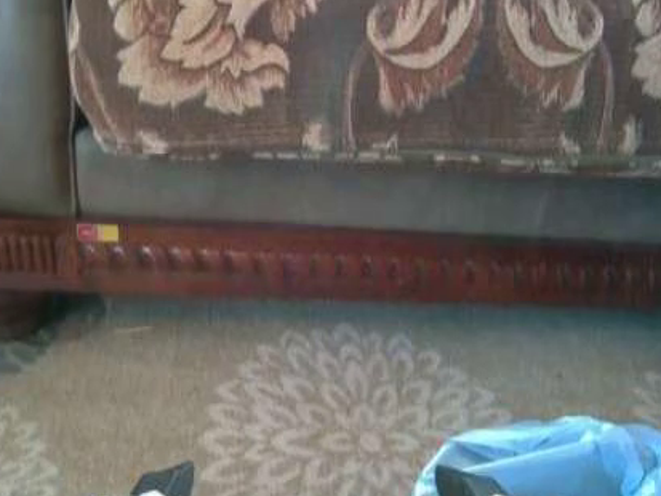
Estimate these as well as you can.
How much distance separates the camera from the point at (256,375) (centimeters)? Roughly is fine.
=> 77 cm.
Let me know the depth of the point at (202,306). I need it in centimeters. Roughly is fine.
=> 88 cm.
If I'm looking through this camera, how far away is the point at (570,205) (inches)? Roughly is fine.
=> 32 in.
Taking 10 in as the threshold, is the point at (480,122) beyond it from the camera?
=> Yes.
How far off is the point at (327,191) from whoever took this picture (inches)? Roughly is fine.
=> 29 in.
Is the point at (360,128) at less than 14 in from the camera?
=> No.
